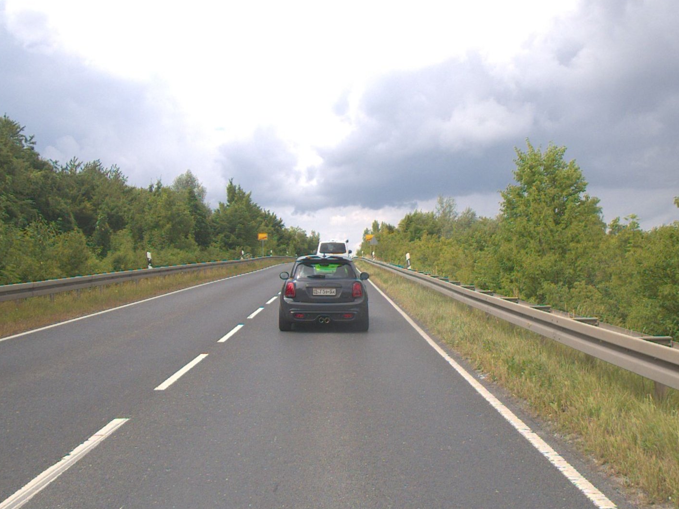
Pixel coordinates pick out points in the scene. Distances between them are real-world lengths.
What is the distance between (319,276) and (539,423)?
7652 millimetres

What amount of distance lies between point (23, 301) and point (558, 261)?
12.0 meters

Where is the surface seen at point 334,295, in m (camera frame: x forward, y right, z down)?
(14.26, -0.08, 0.72)

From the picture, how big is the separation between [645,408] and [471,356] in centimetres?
475

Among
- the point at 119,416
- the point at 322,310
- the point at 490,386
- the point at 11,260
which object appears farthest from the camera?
the point at 11,260

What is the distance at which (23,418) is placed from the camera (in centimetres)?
709

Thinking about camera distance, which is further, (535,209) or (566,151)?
(566,151)

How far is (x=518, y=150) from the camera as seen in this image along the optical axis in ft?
73.2

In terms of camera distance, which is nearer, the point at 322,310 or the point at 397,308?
the point at 322,310

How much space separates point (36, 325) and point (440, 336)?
7754 mm

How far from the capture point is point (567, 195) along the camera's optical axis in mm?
18721

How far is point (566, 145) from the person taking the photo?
2177 centimetres

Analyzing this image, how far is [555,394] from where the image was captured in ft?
25.3

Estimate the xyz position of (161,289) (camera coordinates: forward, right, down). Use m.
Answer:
(26.63, -6.10, 1.14)

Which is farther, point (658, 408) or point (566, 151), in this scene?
point (566, 151)

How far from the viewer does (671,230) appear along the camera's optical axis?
10830mm

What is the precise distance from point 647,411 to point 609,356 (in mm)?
997

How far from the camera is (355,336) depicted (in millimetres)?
14222

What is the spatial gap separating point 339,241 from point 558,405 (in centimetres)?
3735

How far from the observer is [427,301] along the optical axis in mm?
20447

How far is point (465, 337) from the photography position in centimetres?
1291

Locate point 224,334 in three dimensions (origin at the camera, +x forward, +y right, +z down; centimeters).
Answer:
(1422, -211, 140)

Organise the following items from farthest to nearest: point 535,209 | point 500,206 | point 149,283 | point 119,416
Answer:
point 149,283 > point 500,206 > point 535,209 > point 119,416
